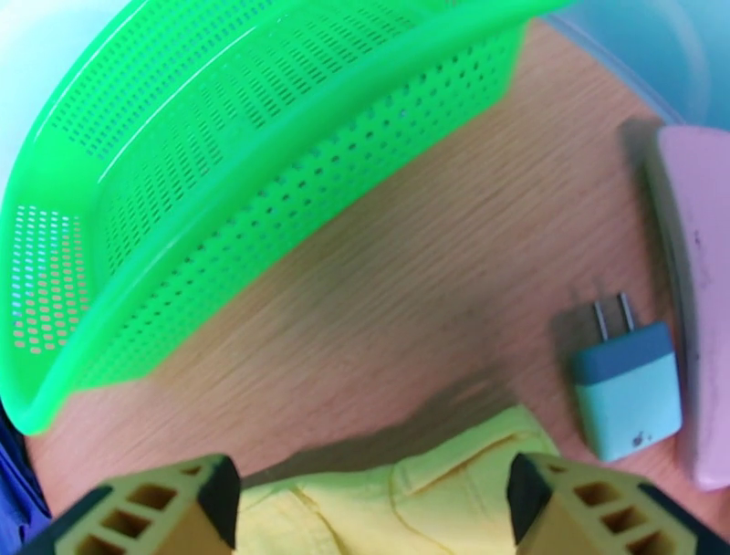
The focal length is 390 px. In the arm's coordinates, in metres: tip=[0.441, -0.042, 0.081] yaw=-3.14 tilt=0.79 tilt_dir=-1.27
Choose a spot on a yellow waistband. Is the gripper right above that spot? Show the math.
Yellow waistband: at (411, 493)
Spot straight below the gripper: (425, 442)
Error right in the image ~ -0.001 m
Error up in the image ~ -0.016 m
Image right, in the arm's axes = (cos(yaw), sin(yaw)) = (cos(-3.14), sin(-3.14)) = (-1.000, -0.002)
Image up, in the arm's axes = (-sin(yaw), cos(yaw)) = (0.002, -1.000)
Move = error right * image right + error up * image up = -0.001 * (-1.000, -0.002) + (-0.016) * (0.002, -1.000) = (0.001, 0.016) m
Target = tip + move = (0.441, -0.042) + (0.001, 0.016) = (0.442, -0.026) m
Length of the move = sqrt(0.001**2 + 0.016**2) = 0.016 m
Lined up (within 0.02 m)? 0.016 < 0.02, so yes
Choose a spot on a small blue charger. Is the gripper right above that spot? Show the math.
Small blue charger: at (630, 387)
Spot straight below the gripper: (425, 442)
Error right in the image ~ 0.081 m
Error up in the image ~ 0.017 m
Image right, in the arm's axes = (cos(yaw), sin(yaw)) = (cos(-3.14), sin(-3.14)) = (-1.000, -0.002)
Image up, in the arm's axes = (-sin(yaw), cos(yaw)) = (0.002, -1.000)
Move = error right * image right + error up * image up = 0.081 * (-1.000, -0.002) + 0.017 * (0.002, -1.000) = (-0.081, -0.017) m
Target = tip + move = (0.441, -0.042) + (-0.081, -0.017) = (0.360, -0.059) m
Length of the move = sqrt((-0.081)**2 + (-0.017)**2) = 0.083 m
Lined up (within 0.02 m)? 0.083 >= 0.02, so no
